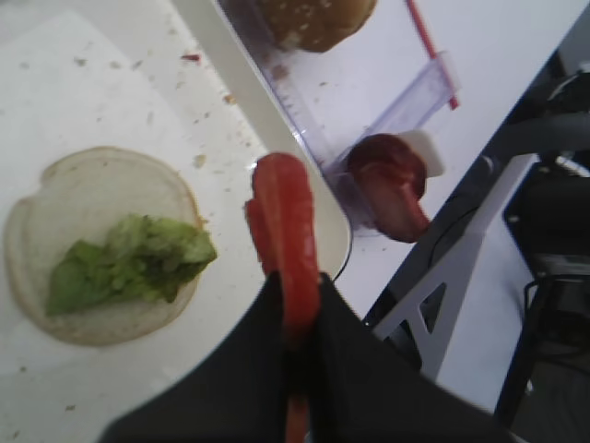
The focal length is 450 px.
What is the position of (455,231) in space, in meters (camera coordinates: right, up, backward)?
(0.153, -0.029, -0.433)

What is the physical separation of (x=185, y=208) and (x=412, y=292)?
0.31 meters

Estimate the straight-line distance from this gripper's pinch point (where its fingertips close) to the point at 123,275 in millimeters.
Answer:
110

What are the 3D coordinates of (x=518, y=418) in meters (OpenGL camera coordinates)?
(0.236, -0.231, -0.483)

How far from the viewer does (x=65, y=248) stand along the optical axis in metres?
0.20

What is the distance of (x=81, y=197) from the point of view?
206 mm

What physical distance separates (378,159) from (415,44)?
146 mm

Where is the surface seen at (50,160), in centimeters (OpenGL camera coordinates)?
(-11.3, 1.9, -21.0)

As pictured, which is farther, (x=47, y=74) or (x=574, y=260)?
(x=574, y=260)

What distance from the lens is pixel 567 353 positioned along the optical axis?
0.43 meters

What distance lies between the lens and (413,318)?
1.546ft

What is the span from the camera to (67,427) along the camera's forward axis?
21.3cm

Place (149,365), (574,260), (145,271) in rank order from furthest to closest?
(574,260) > (149,365) > (145,271)

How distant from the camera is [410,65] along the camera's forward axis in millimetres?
367

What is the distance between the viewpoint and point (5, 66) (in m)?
0.20

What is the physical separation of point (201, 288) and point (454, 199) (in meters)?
0.27

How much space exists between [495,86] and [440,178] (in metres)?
0.13

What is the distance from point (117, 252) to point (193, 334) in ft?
0.25

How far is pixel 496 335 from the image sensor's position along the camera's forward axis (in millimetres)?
448

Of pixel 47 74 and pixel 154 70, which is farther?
pixel 154 70

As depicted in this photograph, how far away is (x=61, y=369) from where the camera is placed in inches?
8.32

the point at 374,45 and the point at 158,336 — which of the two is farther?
the point at 374,45

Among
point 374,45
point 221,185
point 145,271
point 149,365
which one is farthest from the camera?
point 374,45

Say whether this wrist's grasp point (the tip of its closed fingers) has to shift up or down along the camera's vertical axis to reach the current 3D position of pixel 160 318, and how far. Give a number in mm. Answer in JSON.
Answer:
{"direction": "down", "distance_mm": 31}

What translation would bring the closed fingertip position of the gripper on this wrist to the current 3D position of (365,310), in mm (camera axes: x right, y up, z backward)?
(51, -54, -216)

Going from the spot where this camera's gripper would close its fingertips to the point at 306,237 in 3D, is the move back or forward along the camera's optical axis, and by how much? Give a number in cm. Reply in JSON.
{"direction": "back", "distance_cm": 2.5}

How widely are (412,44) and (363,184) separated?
0.15 m
